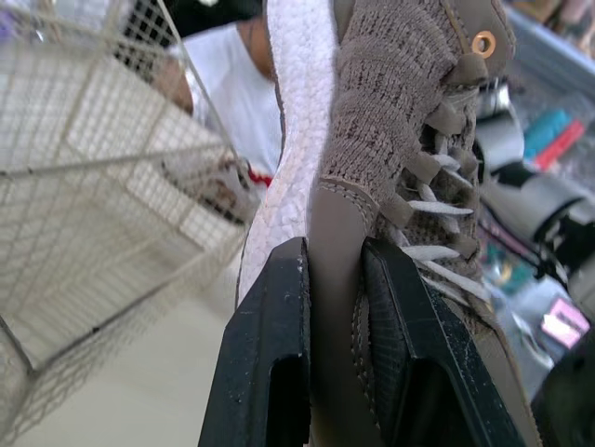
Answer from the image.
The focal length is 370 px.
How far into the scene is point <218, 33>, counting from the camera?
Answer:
83.2 centimetres.
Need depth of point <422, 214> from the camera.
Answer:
11.3 centimetres.
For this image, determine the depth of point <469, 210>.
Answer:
12.8 centimetres.
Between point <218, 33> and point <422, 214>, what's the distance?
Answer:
86.6 centimetres.
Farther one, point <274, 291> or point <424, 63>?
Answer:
Point <424, 63>.
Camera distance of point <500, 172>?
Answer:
34.3 centimetres.
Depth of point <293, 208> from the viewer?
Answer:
10.2 centimetres.
